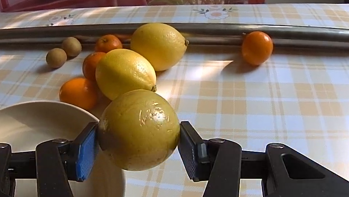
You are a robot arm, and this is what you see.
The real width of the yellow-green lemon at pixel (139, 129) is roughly 0.038 meters.
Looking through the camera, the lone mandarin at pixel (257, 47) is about 0.279 meters away.
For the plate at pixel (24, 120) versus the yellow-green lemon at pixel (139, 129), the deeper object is the plate.
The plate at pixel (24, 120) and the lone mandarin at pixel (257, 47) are 0.260 meters apart.
